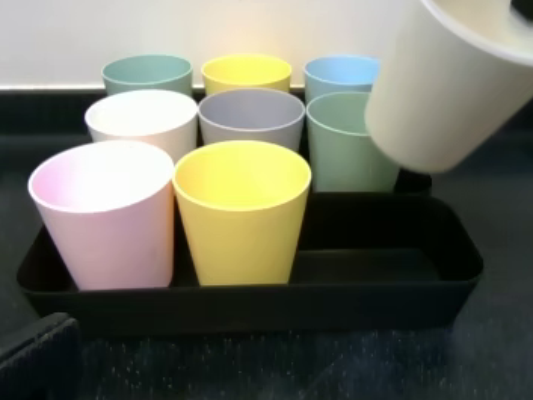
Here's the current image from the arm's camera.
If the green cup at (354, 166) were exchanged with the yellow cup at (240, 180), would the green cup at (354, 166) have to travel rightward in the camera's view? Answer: no
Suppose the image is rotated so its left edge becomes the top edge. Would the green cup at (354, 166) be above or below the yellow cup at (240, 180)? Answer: below
